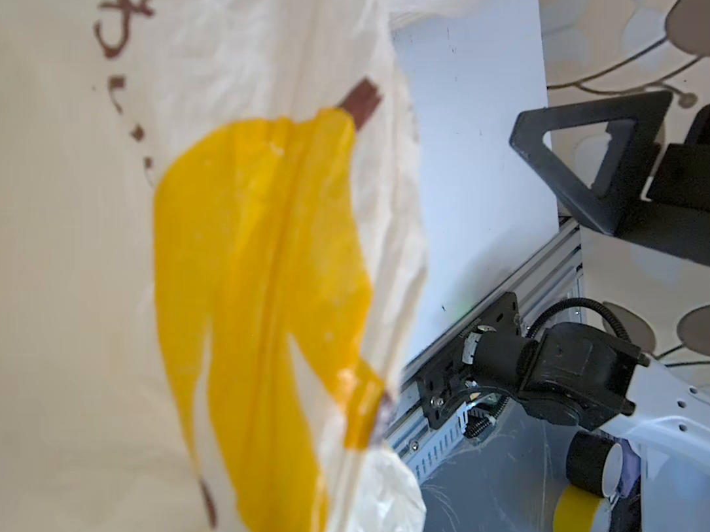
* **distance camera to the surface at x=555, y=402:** 0.446 m.
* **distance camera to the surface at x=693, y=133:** 0.247 m.
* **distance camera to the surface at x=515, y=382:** 0.487 m.
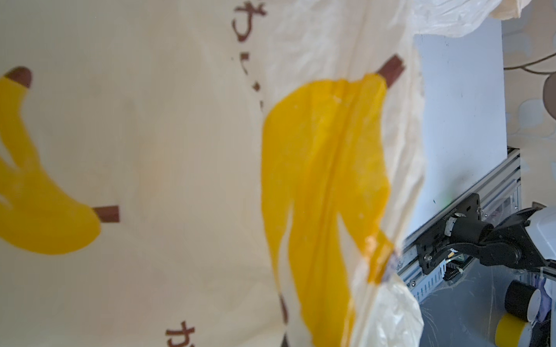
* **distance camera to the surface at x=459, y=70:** 0.430 m.
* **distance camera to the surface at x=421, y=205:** 0.426 m.
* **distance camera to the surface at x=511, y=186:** 0.560 m.
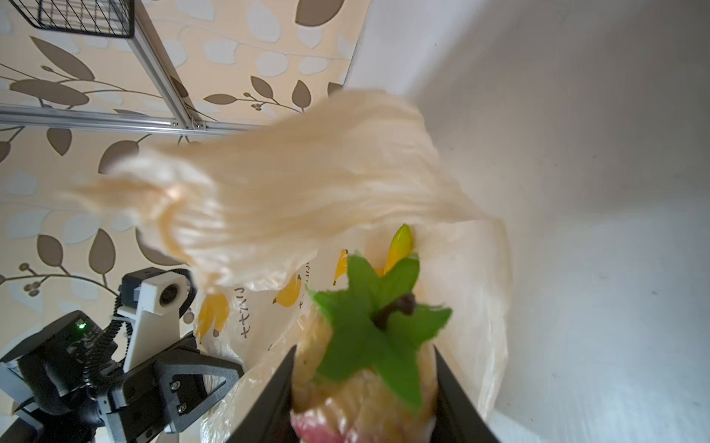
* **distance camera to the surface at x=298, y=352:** 0.082 m.
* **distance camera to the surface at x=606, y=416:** 0.135 m.
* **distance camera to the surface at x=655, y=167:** 0.114 m.
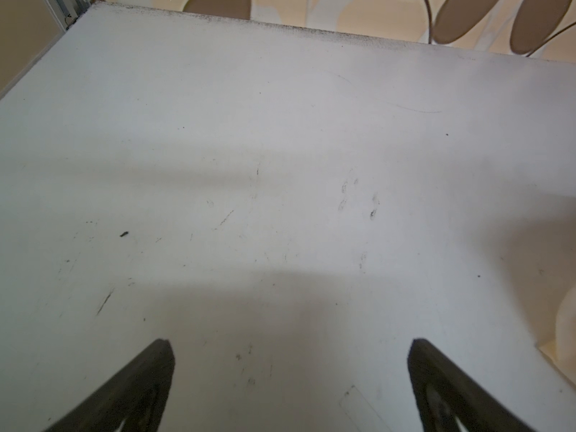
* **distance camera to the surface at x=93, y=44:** 0.272 m.
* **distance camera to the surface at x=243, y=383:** 0.127 m.
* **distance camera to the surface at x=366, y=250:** 0.171 m.
